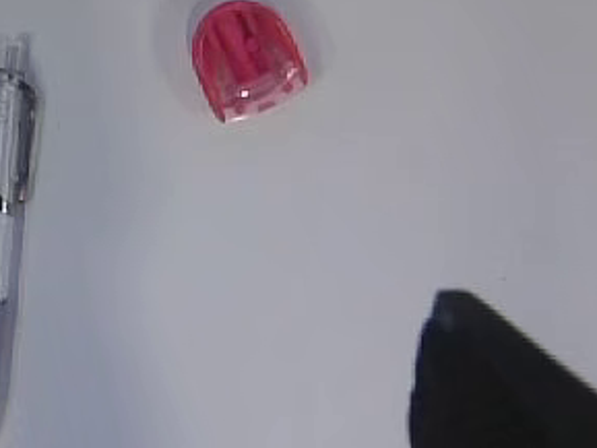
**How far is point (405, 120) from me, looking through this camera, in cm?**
About 37.4 centimetres.

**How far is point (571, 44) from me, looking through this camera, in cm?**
About 37.6 centimetres.

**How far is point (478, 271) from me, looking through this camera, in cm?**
About 38.0 centimetres.

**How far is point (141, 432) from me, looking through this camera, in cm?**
About 37.7 centimetres.

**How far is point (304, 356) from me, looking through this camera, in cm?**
About 37.8 centimetres.

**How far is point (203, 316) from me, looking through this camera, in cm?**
About 37.5 centimetres.

